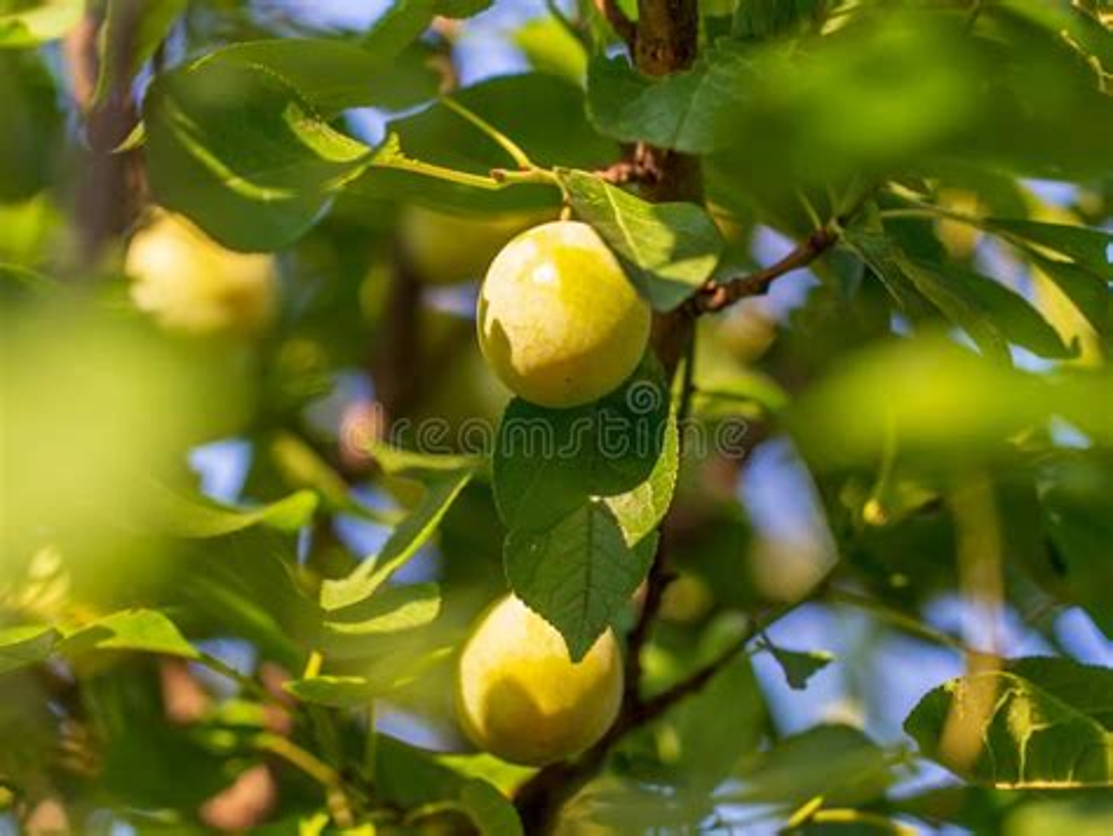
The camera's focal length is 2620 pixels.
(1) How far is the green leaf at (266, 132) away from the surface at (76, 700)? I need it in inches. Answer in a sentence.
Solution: The estimated distance from the surface at (76, 700) to the green leaf at (266, 132) is 8 inches.
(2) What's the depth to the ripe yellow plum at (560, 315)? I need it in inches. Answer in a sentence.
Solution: The distance from the camera to the ripe yellow plum at (560, 315) is 19 inches.
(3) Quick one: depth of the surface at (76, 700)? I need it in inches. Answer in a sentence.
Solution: From where the picture was taken, the surface at (76, 700) is about 25 inches away.
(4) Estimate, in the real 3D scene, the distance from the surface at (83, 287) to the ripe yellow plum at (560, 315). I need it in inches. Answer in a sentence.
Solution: The distance of the surface at (83, 287) from the ripe yellow plum at (560, 315) is about 7 inches.
